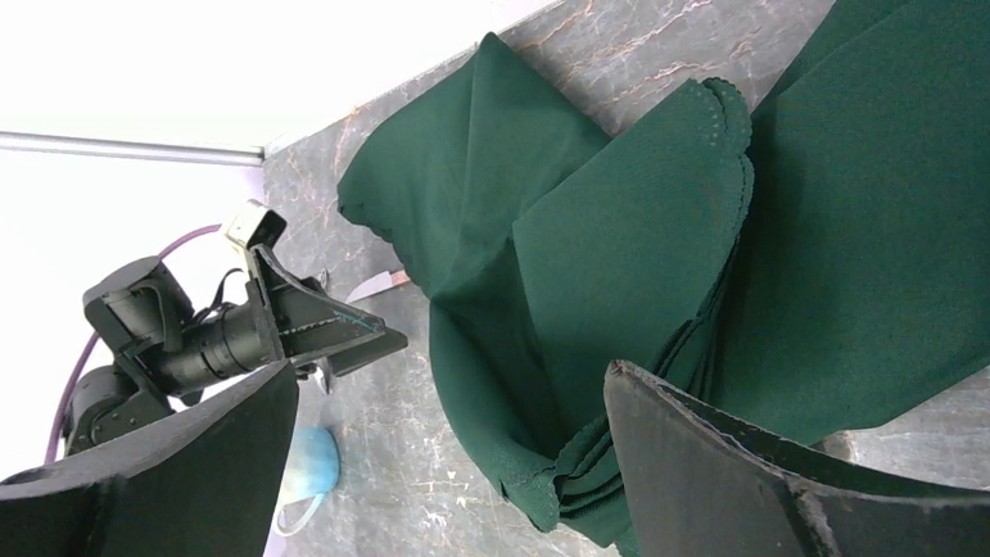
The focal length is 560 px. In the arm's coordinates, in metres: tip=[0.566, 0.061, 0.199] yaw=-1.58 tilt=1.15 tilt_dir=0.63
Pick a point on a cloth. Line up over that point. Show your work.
Cloth: at (812, 315)
Going straight down, the gripper lands at: (711, 337)
Gap right in the image ≈ 0.037 m
Gap up in the image ≈ 0.011 m
Image right, in the arm's axes = (cos(yaw), sin(yaw)) = (cos(-1.58), sin(-1.58)) = (-0.009, -1.000)
Image up, in the arm's axes = (-sin(yaw), cos(yaw)) = (1.000, -0.009)
Move = gap right · image right + gap up · image up = 0.037 · (-0.009, -1.000) + 0.011 · (1.000, -0.009) = (0.011, -0.037) m
New position = tip + move = (0.566, 0.061) + (0.011, -0.037) = (0.577, 0.024) m
Length of the move = √(0.011² + (-0.037)²) = 0.039 m
Lined up before moving (within 0.02 m)? 0.039 ≥ 0.02, so no
